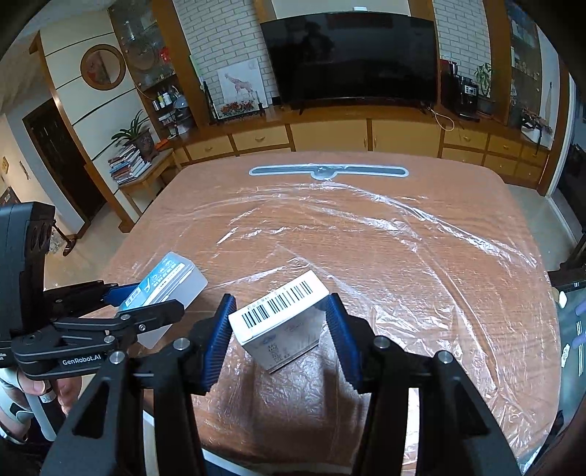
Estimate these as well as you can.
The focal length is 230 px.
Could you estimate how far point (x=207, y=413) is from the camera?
156 mm.
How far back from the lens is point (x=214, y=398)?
167 mm.
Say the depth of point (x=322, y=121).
1341 mm.
